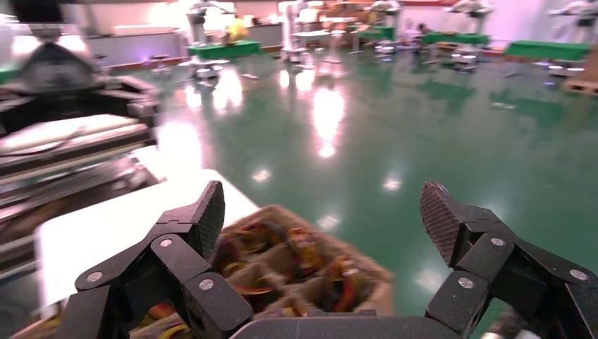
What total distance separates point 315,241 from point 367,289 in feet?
0.331

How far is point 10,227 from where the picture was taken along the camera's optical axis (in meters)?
1.318

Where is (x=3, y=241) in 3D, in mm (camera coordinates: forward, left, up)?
(1240, 1210, -280)

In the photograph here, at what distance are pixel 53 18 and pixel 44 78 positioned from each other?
6.2cm

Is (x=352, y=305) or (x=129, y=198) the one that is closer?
(x=352, y=305)

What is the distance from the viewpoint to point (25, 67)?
0.287m

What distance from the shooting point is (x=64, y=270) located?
2.542 ft

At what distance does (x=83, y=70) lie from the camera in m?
0.298

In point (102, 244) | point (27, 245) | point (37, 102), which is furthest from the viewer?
point (27, 245)

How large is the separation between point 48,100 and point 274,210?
1.187ft

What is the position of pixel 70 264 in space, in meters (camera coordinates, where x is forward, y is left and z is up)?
(0.791, 0.598, -0.238)

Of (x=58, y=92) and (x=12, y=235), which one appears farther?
(x=12, y=235)

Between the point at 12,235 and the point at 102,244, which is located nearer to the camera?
the point at 102,244

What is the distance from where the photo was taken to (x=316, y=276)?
0.446 m

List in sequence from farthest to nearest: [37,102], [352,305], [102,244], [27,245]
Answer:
1. [27,245]
2. [102,244]
3. [352,305]
4. [37,102]

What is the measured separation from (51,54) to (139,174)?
4.976 feet

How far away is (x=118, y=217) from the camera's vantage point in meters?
0.962

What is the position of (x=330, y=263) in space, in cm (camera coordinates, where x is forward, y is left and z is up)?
(45.3, -4.3, -13.3)

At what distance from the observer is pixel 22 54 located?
292 mm

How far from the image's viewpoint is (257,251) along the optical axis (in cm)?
51.8

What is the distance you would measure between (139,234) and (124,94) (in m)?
0.720

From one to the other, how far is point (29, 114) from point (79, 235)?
2.577ft

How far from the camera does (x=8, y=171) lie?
1.088 m
